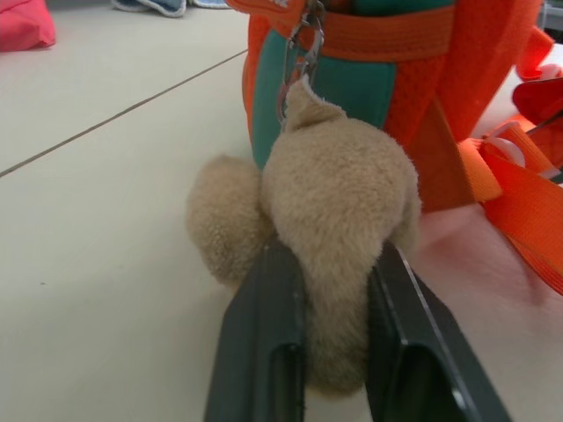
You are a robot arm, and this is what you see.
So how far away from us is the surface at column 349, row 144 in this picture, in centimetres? 8.1 cm, roughly.
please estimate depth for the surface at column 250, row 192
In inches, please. Its depth is about 3.6 in.
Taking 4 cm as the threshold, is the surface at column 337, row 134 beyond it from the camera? yes
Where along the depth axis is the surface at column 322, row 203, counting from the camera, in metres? 0.073 m.
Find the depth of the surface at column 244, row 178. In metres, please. Approximately 0.093 m.
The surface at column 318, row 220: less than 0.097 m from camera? yes
